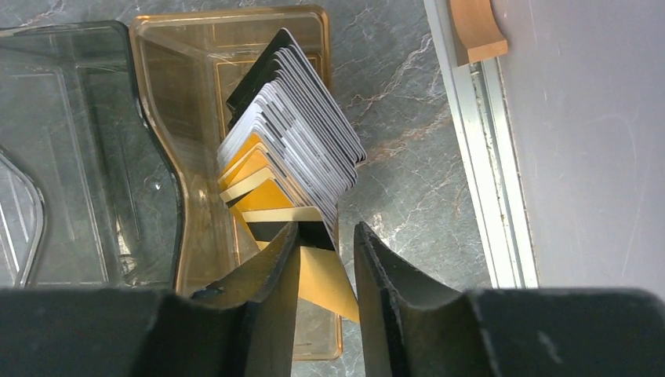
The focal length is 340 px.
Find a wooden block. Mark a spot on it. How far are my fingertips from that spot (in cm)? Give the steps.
Where the fingertips would meet: at (327, 228), depth ≈ 15.0 cm
Wooden block: at (474, 27), depth ≈ 21.9 cm
Forward = object depth − fingertip depth = 21.9 − 15.0 = 6.9 cm
Right of the fingertips ≈ 9.5 cm
Down from the fingertips ≈ -12.2 cm
Distance = √(forward² + right² + down²) = √(6.9² + 9.5² + (-12.2)²) = 16.9 cm
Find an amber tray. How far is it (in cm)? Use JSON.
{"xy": [235, 31], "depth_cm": 15.3}
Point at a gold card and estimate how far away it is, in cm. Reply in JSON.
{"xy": [329, 275], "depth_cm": 14.3}
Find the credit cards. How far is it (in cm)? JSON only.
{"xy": [290, 133], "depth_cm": 13.3}
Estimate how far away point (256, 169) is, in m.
0.14
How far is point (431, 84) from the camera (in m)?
0.20
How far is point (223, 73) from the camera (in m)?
0.20
